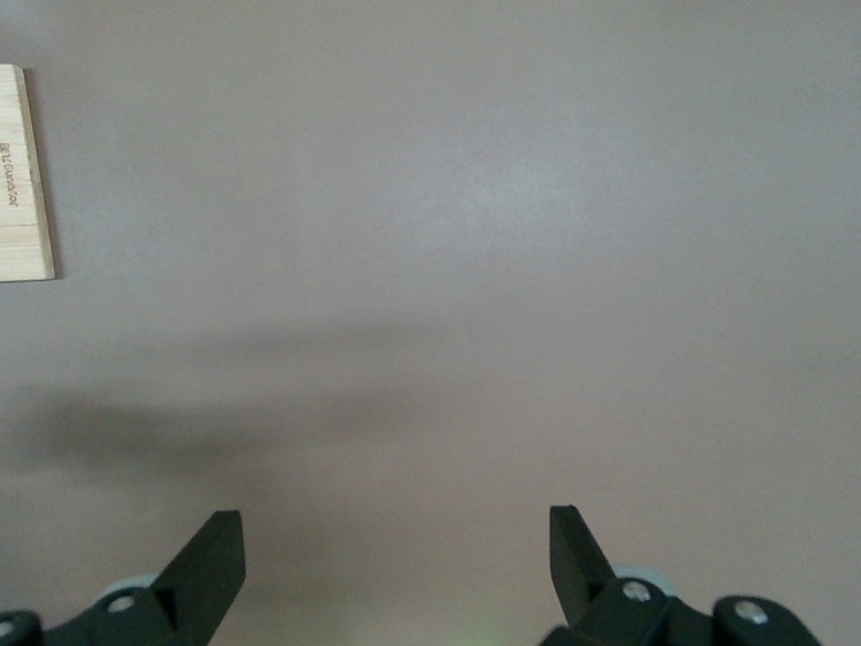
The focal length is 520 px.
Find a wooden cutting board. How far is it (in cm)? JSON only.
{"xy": [24, 242], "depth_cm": 60.1}
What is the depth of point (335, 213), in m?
0.618
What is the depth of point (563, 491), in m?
0.664
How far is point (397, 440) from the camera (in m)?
0.654
